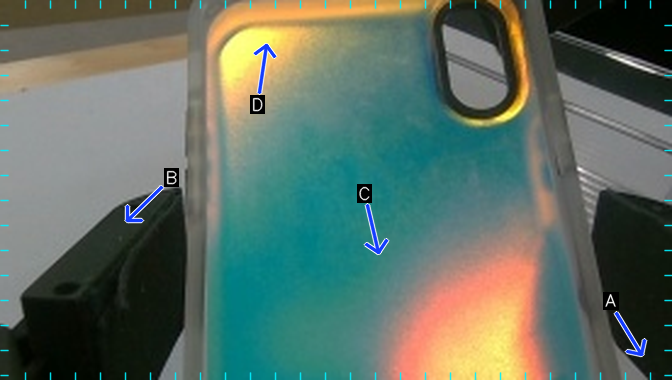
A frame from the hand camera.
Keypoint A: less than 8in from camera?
Yes

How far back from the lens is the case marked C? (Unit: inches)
3.4in

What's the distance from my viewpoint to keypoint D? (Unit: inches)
3.9in

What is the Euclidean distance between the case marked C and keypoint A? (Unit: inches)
1.8in

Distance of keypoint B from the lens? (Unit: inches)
3.3in

